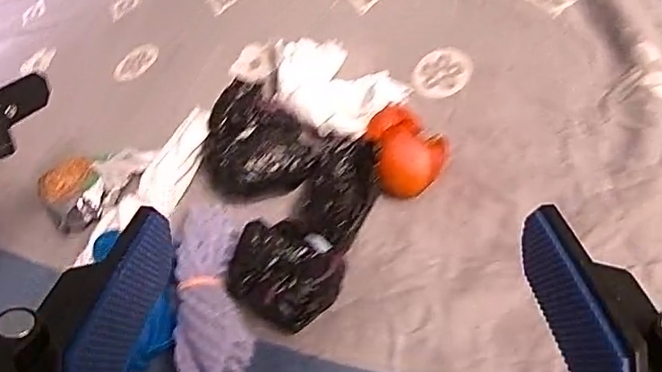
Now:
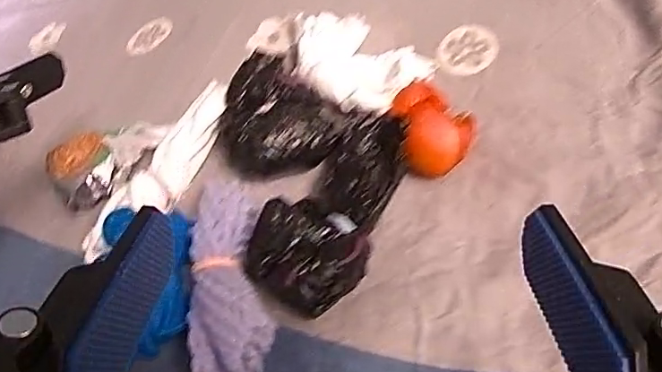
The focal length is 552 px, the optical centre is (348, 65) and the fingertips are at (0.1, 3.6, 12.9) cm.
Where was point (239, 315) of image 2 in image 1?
[221, 331]
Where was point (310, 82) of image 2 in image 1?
[289, 108]
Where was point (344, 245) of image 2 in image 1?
[320, 264]
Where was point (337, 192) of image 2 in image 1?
[314, 213]
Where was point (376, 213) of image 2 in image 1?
[351, 234]
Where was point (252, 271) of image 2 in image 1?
[233, 289]
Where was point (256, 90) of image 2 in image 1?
[237, 117]
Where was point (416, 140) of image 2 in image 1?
[389, 162]
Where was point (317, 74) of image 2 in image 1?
[296, 100]
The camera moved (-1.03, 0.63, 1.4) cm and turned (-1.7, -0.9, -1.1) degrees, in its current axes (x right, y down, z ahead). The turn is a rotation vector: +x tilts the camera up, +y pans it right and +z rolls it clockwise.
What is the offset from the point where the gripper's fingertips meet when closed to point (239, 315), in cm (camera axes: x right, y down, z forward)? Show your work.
Match in image 1: (221, 331)
Lens distortion: too large to triangulate
Estimated depth ≈ 22.2 cm
Right of the camera ≈ -4.8 cm
Down from the camera ≈ 11.0 cm
Offset = (right, down, depth) − fingertips = (-4.8, 11.0, 22.2) − (0.1, 3.6, 12.9) = (-4.9, 7.4, 9.3) cm
Between the fingers? no
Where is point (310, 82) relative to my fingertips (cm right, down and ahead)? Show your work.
Match in image 1: (289, 108)
Lens distortion: small
With the camera's turn undone = (289, 108) rotated by (1.7, 0.9, 1.1) degrees = (297, 90)
Shift in x = 297 − 310 = -13 px
Pixels from centre = 297 − 348 = -51 px
Depth = (focal length × move right − pixels from centre × move ahead) / shift = (552 × (-1.03) − (-51) × 1.4) / (-13) = (-568.56 − (-71.4)) / (-13) = -497.16 / (-13) = 38.2 cm
Right of the camera = (x − centre x) × depth / focal length = (310 − 348) × 38.2 / 552 = -2.6 cm
Down from the camera = (y − centre y) × depth / focal length = (82 − 65) × 38.2 / 552 = 1.2 cm
Offset = (right, down, depth) − fingertips = (-2.6, 1.2, 38.2) − (0.1, 3.6, 12.9) = (-2.7, -2.4, 25.3) cm
Between the fingers? no
